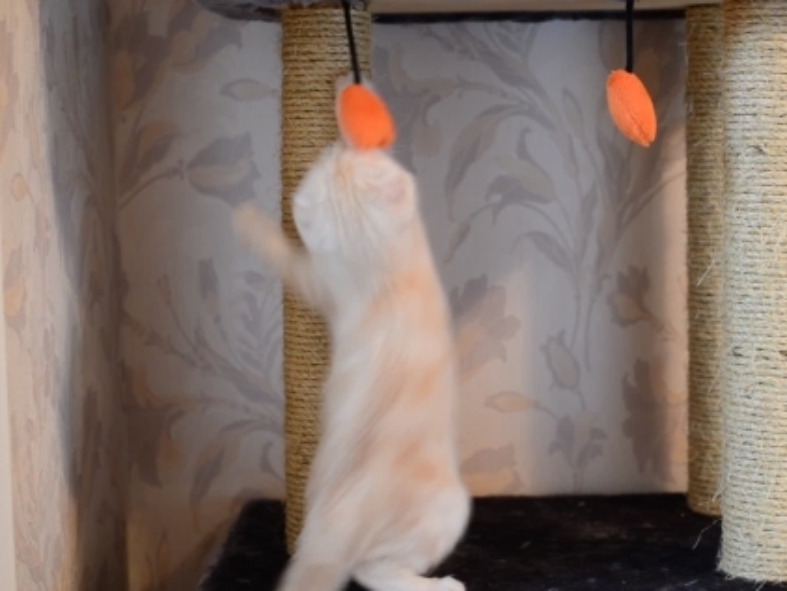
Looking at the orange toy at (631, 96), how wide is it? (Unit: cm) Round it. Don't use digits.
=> Three centimetres.
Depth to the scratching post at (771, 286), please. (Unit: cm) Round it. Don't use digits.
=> One hundred sixty-five centimetres.
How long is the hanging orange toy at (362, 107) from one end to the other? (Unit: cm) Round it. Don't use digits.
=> Twelve centimetres.
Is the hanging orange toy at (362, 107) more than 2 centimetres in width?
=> Yes.
